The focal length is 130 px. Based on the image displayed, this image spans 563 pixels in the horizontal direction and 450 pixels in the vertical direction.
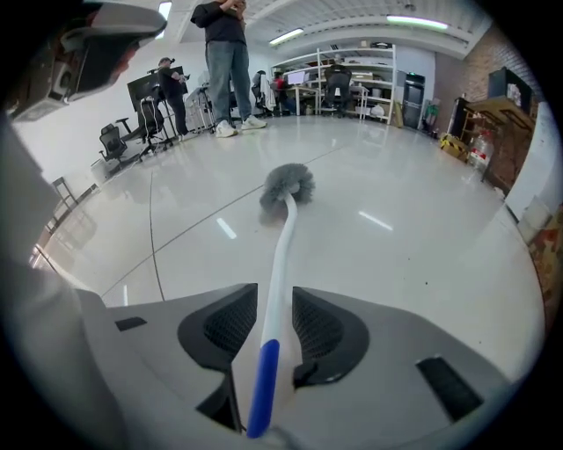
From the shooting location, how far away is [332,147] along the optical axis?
1.735 ft

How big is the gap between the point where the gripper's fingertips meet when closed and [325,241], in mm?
107

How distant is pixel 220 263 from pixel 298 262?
0.105 meters

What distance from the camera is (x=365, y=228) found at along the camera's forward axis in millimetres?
191

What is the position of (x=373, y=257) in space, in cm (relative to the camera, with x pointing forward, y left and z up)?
(15.3, -12.8, -5.3)

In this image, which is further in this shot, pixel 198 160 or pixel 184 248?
pixel 198 160

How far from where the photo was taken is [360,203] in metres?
0.235

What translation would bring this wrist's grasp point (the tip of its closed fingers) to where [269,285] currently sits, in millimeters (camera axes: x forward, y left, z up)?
(38, 3, -24)

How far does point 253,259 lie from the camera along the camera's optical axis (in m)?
0.170

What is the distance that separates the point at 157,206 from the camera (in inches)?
11.81

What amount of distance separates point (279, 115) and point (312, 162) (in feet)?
11.812

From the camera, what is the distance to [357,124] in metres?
1.422

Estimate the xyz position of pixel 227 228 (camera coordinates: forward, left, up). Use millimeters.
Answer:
(215, 85, -17)

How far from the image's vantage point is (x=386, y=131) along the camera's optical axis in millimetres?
1159

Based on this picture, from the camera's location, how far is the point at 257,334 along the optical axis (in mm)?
106

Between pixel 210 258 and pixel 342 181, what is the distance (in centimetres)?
32.0

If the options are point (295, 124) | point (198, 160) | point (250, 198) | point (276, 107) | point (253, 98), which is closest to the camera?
point (250, 198)

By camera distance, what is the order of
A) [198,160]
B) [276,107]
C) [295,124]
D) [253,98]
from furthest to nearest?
[253,98] > [276,107] > [295,124] > [198,160]

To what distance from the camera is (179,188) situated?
0.362m

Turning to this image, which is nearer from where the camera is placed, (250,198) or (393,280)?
(393,280)

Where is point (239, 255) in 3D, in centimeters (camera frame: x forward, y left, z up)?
(17.6, 5.3, -5.1)

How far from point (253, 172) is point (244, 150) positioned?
29.6cm

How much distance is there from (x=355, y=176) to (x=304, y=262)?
29.0 cm

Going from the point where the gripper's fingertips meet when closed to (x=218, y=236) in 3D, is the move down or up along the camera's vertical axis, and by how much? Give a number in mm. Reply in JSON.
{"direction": "up", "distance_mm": 24}

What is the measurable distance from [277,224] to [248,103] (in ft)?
4.908

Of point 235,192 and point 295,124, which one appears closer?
point 235,192

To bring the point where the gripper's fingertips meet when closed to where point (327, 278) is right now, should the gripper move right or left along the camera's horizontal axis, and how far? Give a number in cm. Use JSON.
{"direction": "right", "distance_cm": 6.5}
